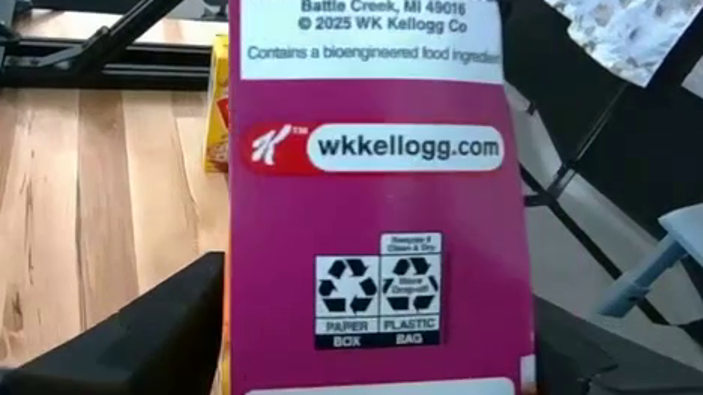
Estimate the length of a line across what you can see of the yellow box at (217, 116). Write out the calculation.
Actual size ≈ 12.5 cm
Edge pixels: (217, 36), (217, 171)
Size in pixels = 171 - 36 = 135 px
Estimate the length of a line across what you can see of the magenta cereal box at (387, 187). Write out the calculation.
Actual size ≈ 4.1 cm
Edge pixels: (232, 187), (520, 187)
Size in pixels = 520 - 232 = 288 px
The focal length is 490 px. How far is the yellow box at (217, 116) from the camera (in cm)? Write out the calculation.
Distance from the camera = focal length * actual size / size in pixels = 490 * 12.5 / 135 = 45.4 cm
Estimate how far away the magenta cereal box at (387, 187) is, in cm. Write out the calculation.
Distance from the camera = focal length * actual size / size in pixels = 490 * 4.1 / 288 = 7.0 cm
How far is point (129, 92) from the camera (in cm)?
54.5
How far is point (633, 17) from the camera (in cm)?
199.3
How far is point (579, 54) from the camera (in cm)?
241.1
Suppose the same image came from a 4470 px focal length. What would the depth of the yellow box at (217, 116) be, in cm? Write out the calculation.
Distance from the camera = focal length * actual size / size in pixels = 4470 * 12.5 / 135 = 413.9 cm
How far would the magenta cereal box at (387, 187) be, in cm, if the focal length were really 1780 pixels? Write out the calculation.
Distance from the camera = focal length * actual size / size in pixels = 1780 * 4.1 / 288 = 25.3 cm
